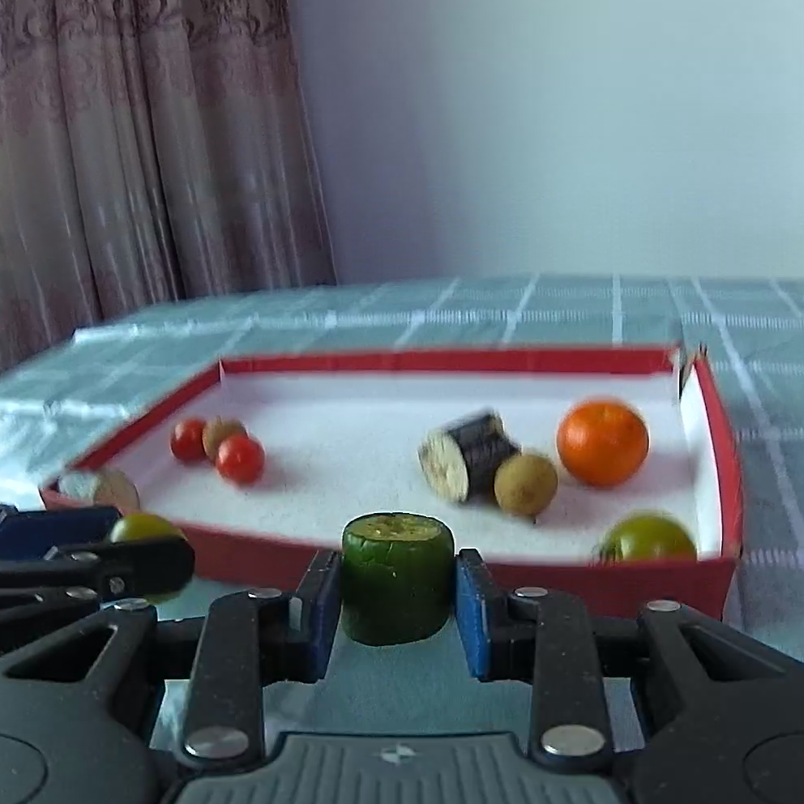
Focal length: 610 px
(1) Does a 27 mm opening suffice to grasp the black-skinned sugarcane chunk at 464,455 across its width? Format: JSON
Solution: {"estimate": false}
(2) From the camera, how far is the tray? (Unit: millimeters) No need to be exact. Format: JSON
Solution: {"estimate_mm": 374}
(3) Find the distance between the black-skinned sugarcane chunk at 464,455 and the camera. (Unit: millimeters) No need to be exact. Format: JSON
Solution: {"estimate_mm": 267}
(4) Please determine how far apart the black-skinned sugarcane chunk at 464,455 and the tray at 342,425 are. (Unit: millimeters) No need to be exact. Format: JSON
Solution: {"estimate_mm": 125}
